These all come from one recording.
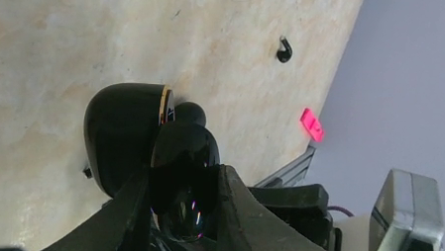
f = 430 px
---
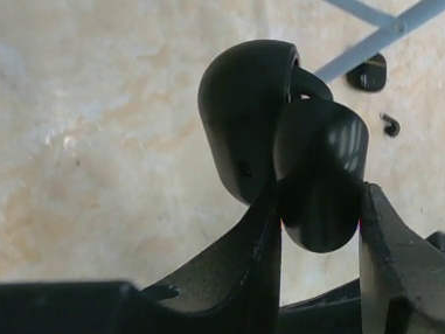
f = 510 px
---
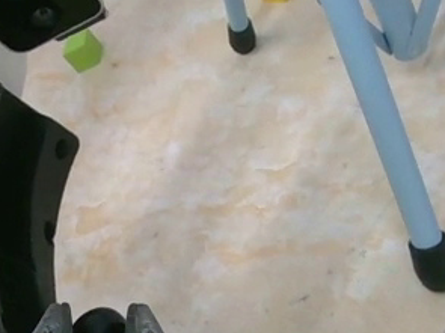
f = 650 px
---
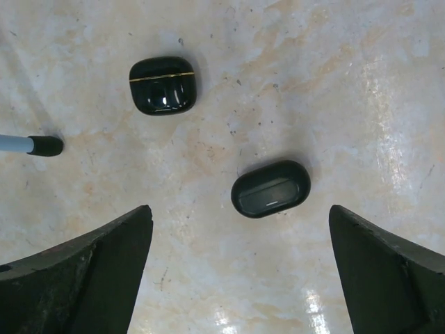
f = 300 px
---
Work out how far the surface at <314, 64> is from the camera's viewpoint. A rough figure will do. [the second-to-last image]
Approximately 18 inches.

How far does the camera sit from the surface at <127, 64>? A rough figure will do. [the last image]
Approximately 10 inches.

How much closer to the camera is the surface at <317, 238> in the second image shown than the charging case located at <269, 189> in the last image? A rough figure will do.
4 inches.

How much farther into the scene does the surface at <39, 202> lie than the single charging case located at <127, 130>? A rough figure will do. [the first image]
Approximately 4 inches.

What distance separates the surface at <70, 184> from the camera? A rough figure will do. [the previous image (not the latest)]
Approximately 20 inches.

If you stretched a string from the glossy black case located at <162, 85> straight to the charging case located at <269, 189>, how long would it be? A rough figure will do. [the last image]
Approximately 5 inches.

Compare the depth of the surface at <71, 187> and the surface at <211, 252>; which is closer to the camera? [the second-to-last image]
The surface at <211, 252>.

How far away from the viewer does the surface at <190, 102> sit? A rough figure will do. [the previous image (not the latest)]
Approximately 20 inches.

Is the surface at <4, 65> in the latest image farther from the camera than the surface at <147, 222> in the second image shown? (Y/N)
N.

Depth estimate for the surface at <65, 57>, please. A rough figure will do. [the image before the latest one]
Approximately 24 inches.

